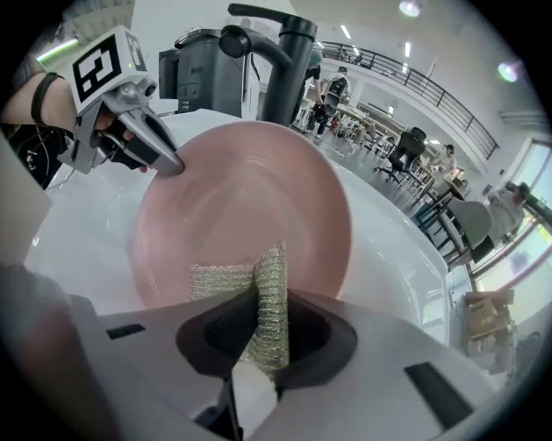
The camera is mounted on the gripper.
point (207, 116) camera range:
0.28 m.
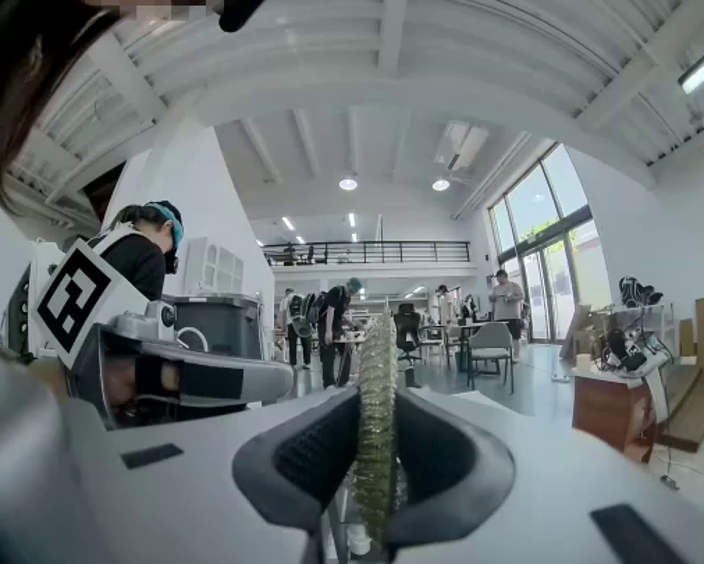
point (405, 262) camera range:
6.66 m.
